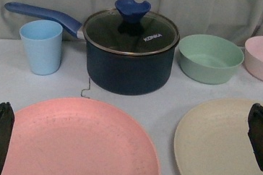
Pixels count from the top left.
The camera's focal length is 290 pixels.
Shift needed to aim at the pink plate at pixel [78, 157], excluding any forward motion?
Translate 1in left and 10in down.
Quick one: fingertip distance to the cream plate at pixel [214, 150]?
roughly 14in
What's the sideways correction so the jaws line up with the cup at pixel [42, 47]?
Roughly 4in left.
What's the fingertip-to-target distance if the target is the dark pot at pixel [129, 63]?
14in.
